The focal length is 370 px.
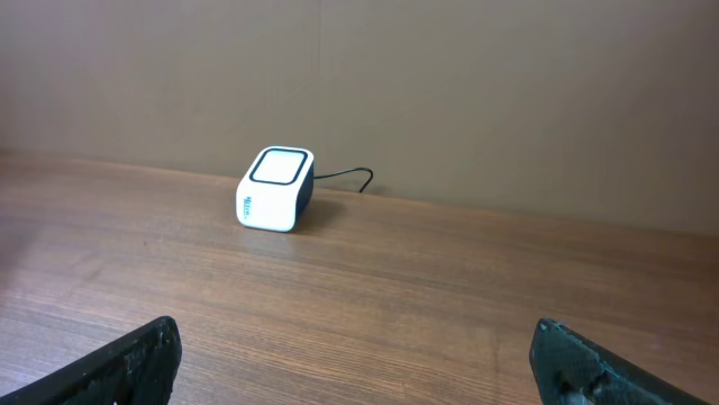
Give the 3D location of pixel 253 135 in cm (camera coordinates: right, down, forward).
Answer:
(-19.0, -12.1, 67.2)

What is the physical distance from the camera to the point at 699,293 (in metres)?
0.431

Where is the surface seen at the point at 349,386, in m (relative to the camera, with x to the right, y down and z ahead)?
(-0.005, 0.152, 0.297)

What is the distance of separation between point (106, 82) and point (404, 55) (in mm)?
571

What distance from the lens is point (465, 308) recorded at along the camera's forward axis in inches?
15.32

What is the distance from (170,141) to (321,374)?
1.945ft

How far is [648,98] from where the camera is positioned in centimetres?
51.5

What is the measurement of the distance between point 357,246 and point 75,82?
661mm

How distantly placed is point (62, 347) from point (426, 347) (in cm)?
32.8

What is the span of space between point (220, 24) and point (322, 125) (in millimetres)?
236

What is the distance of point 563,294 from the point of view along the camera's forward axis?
0.418m

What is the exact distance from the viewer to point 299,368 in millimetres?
311

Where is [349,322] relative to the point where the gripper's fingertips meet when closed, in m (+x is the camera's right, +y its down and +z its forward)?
(-0.006, 0.086, 0.270)

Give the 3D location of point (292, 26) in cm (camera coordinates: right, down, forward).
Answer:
(-10.1, -27.9, 58.0)

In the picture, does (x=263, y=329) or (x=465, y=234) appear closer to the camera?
(x=263, y=329)

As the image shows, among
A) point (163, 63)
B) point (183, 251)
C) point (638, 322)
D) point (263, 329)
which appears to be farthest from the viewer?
point (163, 63)

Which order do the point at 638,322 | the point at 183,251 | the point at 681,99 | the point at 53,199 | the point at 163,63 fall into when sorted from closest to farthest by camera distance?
the point at 638,322 < the point at 183,251 < the point at 681,99 < the point at 53,199 < the point at 163,63

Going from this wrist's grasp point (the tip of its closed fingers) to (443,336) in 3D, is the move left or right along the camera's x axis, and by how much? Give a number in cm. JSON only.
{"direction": "right", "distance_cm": 8.4}

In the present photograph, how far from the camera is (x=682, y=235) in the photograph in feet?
1.836

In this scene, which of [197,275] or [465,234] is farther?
[465,234]

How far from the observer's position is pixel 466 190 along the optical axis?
0.627 meters

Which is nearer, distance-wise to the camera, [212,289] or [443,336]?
[443,336]

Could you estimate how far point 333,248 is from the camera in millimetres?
490

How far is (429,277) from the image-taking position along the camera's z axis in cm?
43.7

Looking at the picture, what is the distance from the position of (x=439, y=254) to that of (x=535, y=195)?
239 mm

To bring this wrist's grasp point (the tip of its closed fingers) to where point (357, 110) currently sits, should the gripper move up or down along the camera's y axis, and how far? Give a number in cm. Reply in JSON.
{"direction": "up", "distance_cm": 18.6}

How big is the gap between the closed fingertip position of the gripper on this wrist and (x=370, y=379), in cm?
23.8
